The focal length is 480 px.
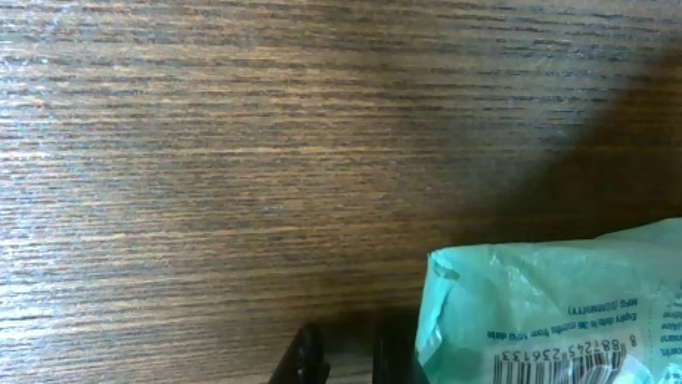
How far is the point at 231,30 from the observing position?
73mm

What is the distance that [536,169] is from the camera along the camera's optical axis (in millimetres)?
93

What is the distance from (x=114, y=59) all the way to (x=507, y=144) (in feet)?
0.225

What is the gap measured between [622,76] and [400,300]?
2.41 inches

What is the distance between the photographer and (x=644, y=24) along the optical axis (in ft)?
0.283

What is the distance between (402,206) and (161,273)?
0.045 metres

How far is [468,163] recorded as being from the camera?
0.090 meters

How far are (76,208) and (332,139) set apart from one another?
0.044 m

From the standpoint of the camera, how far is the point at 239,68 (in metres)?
0.075

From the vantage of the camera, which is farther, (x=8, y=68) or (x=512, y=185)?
(x=512, y=185)

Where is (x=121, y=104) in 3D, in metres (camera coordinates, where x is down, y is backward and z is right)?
(-0.014, -0.074, -0.034)

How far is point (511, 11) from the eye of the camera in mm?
80

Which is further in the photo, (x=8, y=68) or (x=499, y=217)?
(x=499, y=217)

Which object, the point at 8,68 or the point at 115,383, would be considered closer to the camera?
the point at 8,68

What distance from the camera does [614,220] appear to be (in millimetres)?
101

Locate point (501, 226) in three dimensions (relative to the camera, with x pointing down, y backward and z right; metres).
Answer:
(0.007, -0.096, 0.032)

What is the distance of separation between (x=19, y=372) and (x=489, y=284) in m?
0.085

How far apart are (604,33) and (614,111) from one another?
0.051 ft

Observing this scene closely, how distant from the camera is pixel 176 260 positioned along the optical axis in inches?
3.36

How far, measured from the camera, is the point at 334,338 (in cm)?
9.8

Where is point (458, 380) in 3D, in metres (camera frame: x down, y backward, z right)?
(0.032, -0.083, 0.020)
